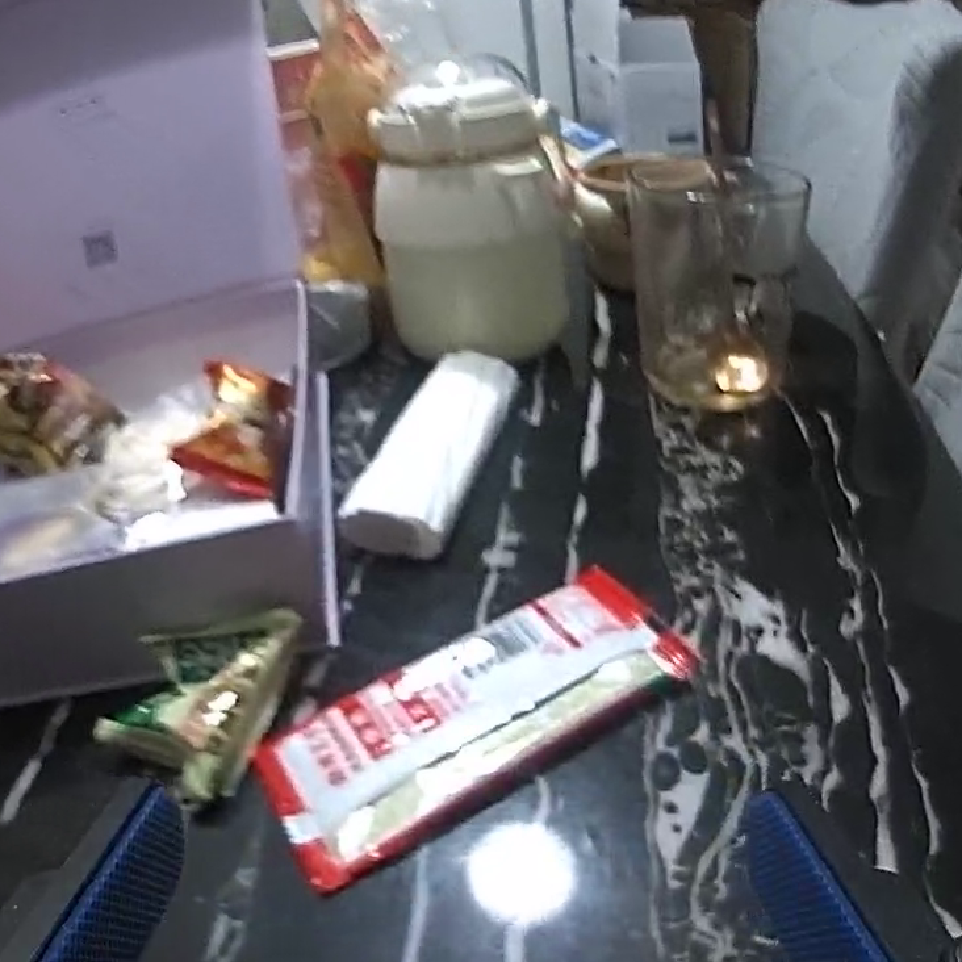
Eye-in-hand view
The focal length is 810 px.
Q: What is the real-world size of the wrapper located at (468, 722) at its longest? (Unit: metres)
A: around 0.136 m
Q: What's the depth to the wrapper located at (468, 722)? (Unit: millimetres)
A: around 242 mm
